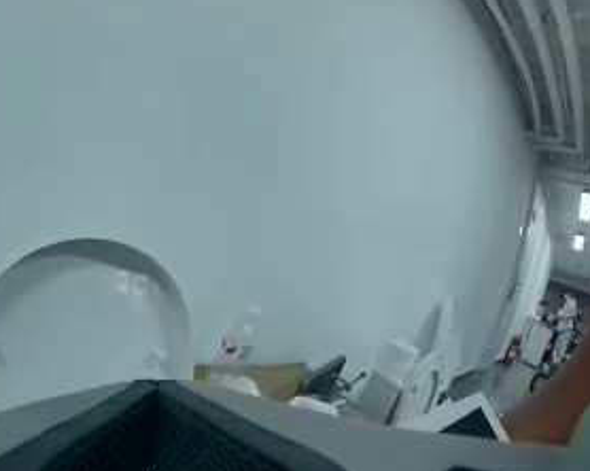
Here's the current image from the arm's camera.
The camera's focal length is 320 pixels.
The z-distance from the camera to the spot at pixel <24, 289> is 28 centimetres.
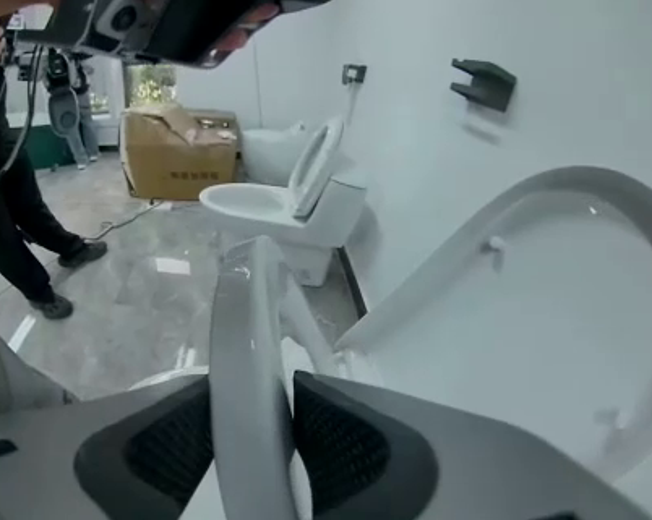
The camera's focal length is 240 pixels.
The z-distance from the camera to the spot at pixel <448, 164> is 75 centimetres.
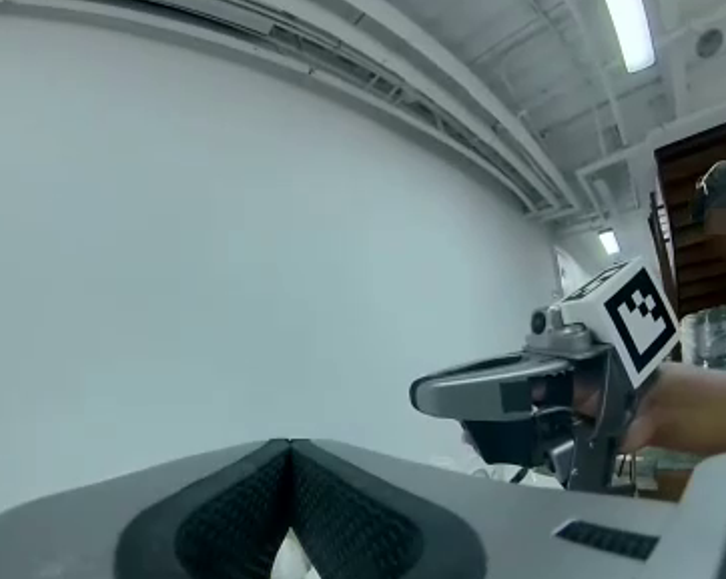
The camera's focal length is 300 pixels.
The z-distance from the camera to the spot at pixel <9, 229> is 43 centimetres.
